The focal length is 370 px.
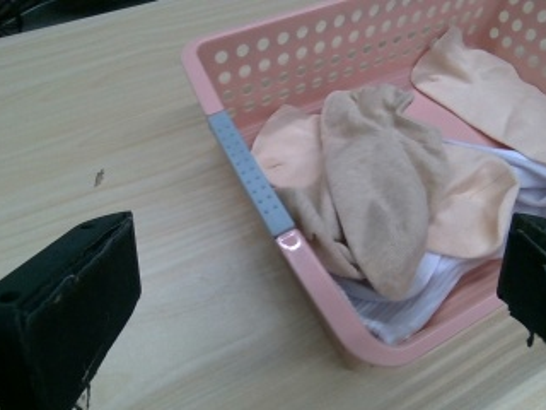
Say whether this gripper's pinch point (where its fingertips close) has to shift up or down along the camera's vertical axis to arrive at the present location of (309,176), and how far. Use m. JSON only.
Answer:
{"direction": "up", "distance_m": 0.028}

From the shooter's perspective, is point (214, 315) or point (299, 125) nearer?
point (214, 315)

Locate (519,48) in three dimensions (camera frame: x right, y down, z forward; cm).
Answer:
(21.5, -13.6, 31.4)

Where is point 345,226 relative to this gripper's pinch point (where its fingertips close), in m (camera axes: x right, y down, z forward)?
(0.025, 0.004, 0.083)

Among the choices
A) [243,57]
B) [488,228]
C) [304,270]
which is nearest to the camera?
[304,270]

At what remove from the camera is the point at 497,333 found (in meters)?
0.212

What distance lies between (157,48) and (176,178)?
0.527ft

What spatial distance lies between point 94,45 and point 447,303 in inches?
14.98

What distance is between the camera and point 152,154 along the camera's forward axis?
290mm

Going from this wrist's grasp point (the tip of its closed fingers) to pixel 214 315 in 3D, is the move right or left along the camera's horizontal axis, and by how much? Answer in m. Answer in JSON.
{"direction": "left", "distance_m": 0.048}

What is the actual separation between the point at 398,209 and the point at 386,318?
0.061 m

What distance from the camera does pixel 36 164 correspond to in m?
0.286

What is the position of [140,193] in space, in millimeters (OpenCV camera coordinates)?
(-95, -8, 270)

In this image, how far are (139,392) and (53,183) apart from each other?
0.540ft

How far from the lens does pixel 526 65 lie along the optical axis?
1.026 ft

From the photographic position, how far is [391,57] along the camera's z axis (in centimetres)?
31.6

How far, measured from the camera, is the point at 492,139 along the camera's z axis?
287 mm

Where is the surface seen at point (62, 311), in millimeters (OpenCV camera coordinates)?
(-35, 18, 63)

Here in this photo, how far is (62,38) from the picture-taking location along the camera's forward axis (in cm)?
37.1

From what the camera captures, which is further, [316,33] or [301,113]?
[301,113]

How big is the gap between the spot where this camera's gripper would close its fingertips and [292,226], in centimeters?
4.4

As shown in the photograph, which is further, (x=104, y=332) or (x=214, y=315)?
(x=214, y=315)

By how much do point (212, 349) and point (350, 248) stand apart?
99 millimetres

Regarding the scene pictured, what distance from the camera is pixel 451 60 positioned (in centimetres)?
31.6

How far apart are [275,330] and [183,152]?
15.3 cm

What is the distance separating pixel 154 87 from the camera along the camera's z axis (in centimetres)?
33.0

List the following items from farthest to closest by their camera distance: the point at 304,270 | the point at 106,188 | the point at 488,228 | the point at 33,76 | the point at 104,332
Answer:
1. the point at 33,76
2. the point at 106,188
3. the point at 488,228
4. the point at 304,270
5. the point at 104,332
